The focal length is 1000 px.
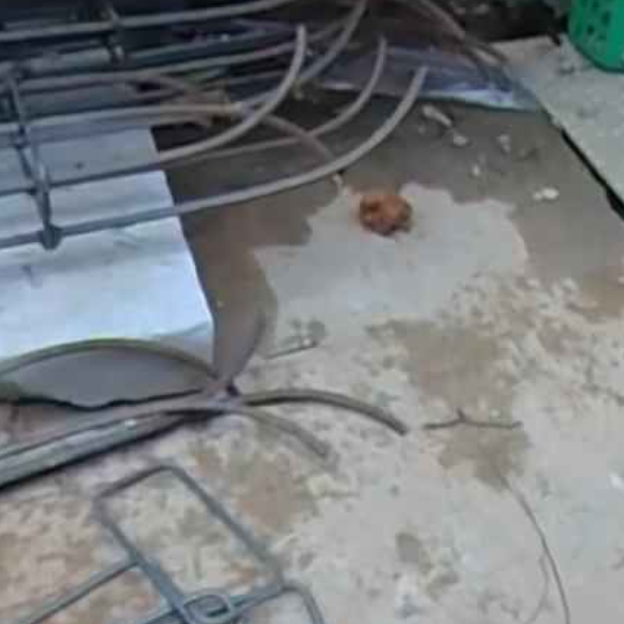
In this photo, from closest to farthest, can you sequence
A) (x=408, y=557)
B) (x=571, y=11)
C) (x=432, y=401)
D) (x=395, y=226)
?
(x=408, y=557) → (x=432, y=401) → (x=395, y=226) → (x=571, y=11)

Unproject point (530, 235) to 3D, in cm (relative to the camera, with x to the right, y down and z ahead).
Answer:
(21.6, -7.6, 98.0)

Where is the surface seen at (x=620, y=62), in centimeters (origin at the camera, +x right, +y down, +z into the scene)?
(36.6, -29.6, 116.3)

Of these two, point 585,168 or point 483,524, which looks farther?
point 585,168

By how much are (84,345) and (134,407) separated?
0.082 metres

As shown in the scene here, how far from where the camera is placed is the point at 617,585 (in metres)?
0.724

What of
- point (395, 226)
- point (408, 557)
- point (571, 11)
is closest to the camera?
point (408, 557)

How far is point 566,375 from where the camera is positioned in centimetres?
86.2

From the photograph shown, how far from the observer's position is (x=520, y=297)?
92.0 cm

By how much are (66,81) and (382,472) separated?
1.402 ft

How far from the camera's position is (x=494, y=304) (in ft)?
2.992

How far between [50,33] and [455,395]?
46.0 cm

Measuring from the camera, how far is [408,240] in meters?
0.960

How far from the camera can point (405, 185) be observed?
1027 millimetres

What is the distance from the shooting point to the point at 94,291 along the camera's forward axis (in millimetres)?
770

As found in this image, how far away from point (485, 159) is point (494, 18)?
26.6cm

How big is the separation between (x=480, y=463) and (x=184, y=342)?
248 millimetres

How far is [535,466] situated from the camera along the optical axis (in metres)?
0.792

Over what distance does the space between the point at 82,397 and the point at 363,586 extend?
254mm

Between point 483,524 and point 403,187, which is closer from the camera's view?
point 483,524

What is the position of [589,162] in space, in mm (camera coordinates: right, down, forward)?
(298, -161, 1061)

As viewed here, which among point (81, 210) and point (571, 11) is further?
point (571, 11)

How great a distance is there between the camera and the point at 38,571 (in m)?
0.698
